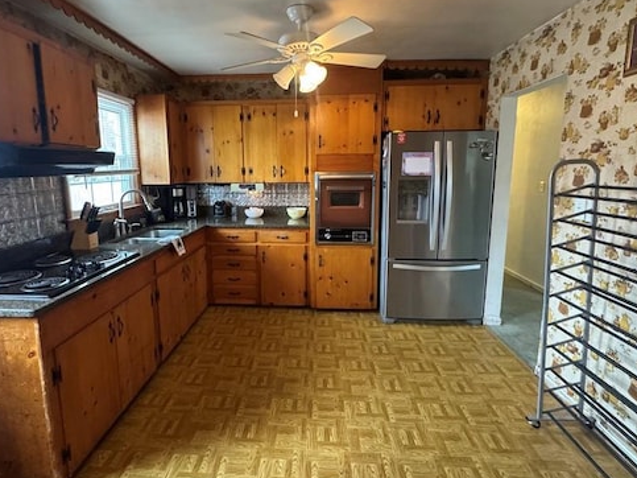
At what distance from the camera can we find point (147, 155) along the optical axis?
3424 mm

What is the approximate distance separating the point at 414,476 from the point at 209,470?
1028 mm

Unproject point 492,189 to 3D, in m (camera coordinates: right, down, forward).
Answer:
(1.54, -0.45, 3.27)

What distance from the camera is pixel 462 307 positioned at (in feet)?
11.5

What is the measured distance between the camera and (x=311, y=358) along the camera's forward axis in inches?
114

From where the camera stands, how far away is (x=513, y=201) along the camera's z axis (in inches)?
193

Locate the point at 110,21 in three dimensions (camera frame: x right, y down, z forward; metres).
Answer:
(-1.41, -1.47, 2.26)

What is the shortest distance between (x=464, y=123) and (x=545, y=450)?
258 cm

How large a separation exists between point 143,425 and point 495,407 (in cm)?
216

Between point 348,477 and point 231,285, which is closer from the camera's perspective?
point 348,477

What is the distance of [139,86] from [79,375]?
283 centimetres

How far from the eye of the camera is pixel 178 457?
1.93m

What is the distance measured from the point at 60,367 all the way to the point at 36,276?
0.54 m

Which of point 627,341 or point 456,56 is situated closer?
point 627,341

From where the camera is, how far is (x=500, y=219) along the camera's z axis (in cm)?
336

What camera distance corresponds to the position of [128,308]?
220cm

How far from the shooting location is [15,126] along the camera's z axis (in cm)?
168

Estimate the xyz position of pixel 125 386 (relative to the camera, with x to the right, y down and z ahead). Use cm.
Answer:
(-118, 89, 219)

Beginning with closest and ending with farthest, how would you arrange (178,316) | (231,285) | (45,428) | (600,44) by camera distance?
(45,428) < (600,44) < (178,316) < (231,285)

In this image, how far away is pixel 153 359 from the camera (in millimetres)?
2546

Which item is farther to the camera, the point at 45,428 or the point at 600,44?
the point at 600,44

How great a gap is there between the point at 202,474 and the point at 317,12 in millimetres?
2679

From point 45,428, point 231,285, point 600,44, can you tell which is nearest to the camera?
point 45,428
